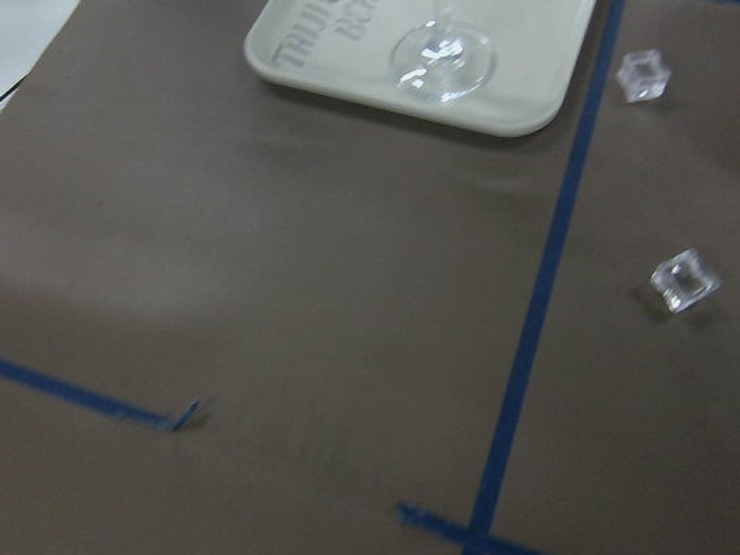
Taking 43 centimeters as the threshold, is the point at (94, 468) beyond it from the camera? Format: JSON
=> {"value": false}
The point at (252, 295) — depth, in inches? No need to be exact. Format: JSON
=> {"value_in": 14}
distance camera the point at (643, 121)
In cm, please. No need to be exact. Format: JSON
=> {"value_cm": 38}
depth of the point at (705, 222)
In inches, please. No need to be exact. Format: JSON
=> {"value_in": 14}
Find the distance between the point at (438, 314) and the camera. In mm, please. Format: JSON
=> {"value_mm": 341}
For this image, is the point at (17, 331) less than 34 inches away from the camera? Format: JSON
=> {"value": true}
